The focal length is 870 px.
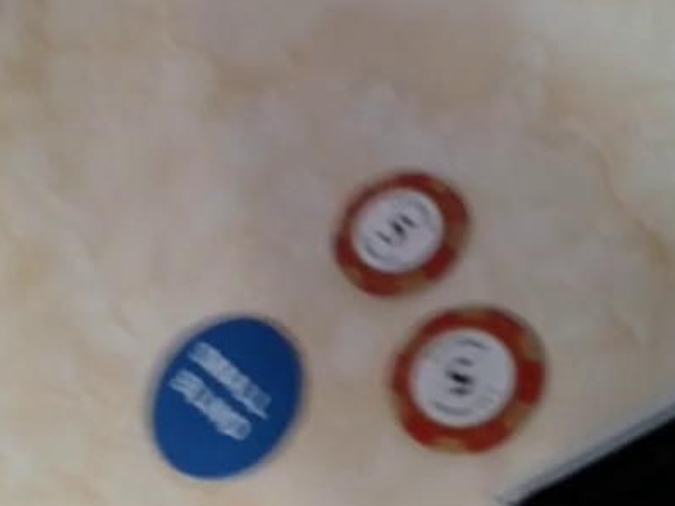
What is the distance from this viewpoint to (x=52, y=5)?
38.0cm

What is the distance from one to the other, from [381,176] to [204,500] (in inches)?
4.23

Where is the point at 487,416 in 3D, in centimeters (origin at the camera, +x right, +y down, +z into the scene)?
(3.7, 4.0, 21.3)

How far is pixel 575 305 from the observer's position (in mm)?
221

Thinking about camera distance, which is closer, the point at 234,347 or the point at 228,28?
the point at 234,347

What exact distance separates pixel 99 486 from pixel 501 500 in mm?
130

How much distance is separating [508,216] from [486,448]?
6.7 cm

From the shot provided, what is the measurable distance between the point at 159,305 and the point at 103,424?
42 mm

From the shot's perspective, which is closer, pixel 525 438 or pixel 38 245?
pixel 525 438

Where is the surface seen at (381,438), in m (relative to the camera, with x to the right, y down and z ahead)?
(0.012, 0.048, 0.224)

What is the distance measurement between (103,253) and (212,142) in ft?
0.176

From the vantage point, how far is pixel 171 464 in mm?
241

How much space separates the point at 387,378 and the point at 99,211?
13.1cm

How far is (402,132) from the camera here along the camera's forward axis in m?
0.269

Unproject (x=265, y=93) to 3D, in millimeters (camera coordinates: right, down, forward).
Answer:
(-25, -55, 299)

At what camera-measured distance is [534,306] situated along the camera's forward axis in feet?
0.740

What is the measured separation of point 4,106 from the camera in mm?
357

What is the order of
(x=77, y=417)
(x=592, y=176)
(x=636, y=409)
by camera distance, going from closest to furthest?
(x=636, y=409), (x=592, y=176), (x=77, y=417)

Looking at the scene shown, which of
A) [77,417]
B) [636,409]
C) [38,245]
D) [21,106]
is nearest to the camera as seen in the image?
[636,409]

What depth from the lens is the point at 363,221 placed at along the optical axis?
256mm

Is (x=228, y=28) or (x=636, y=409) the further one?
(x=228, y=28)

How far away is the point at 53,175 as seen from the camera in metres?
0.323

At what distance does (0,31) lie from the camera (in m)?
0.388
